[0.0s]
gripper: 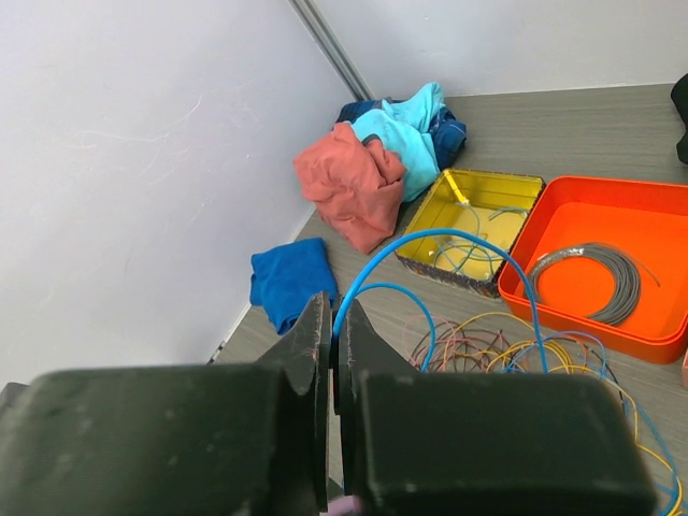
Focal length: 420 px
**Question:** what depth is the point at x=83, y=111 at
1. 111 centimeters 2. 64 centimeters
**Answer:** 2

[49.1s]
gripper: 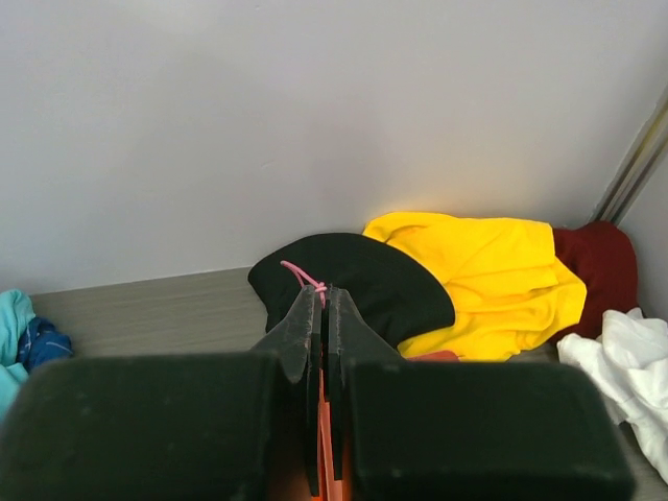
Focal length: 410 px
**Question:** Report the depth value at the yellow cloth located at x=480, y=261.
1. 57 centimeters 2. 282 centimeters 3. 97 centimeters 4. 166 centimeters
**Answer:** 1

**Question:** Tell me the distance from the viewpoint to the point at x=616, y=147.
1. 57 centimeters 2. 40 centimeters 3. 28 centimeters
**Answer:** 1

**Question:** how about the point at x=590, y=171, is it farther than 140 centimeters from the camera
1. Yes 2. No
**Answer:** 2

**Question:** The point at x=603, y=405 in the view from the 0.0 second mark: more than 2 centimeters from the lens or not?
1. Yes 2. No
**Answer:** 1

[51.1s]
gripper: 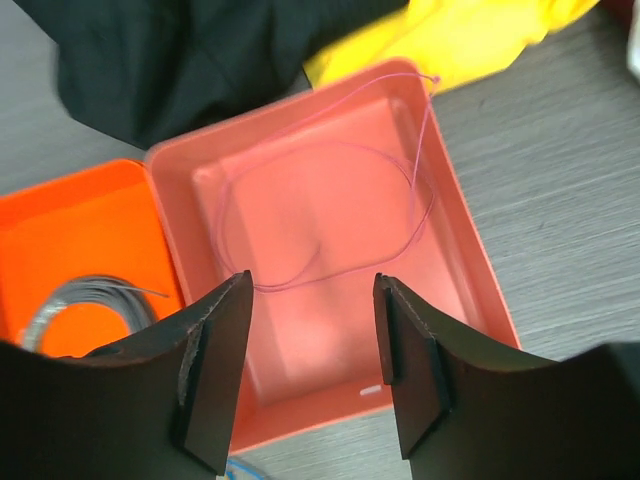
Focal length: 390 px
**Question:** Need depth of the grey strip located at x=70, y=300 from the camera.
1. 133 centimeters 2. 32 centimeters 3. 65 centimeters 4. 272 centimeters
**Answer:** 2

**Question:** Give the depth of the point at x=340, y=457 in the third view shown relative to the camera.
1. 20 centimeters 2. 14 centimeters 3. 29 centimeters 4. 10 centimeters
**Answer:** 3

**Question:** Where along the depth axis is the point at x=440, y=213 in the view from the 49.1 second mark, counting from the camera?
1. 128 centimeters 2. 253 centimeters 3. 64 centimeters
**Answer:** 3

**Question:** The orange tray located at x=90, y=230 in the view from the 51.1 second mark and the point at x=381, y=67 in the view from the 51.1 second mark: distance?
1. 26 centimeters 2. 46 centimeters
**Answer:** 1

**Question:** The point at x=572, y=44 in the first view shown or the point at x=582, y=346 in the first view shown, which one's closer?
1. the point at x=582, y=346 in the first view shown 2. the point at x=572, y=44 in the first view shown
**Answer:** 1

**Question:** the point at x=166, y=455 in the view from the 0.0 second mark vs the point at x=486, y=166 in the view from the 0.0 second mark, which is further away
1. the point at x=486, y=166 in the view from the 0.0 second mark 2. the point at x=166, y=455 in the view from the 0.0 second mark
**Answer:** 1

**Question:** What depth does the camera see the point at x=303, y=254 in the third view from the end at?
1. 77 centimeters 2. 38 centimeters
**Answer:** 1

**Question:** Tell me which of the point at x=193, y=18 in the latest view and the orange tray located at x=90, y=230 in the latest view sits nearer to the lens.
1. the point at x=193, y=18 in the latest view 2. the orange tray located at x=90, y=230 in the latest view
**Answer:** 1

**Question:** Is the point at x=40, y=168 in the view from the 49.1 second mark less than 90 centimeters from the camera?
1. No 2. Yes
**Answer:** 2

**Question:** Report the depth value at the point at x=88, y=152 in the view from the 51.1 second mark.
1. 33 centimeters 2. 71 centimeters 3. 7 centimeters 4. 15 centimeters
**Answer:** 1

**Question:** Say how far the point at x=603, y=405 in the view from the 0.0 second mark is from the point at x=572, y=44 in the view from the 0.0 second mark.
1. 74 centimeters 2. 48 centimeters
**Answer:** 1

